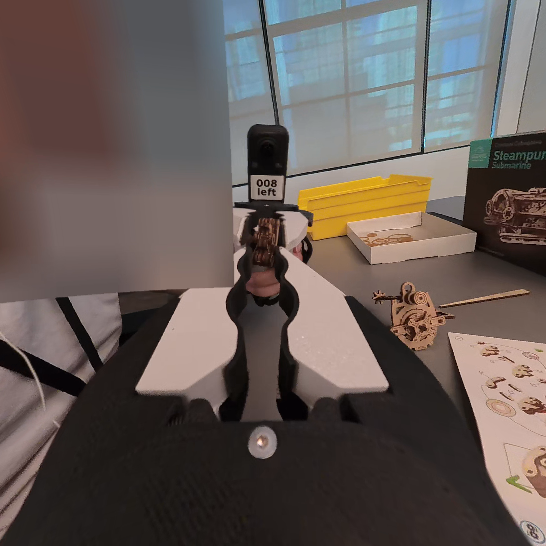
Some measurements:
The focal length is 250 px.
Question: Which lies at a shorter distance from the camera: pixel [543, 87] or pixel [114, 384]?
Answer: Pixel [114, 384].

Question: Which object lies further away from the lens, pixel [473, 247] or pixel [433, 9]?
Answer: Pixel [433, 9].

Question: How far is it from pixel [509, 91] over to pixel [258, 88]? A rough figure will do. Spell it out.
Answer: Eight feet.

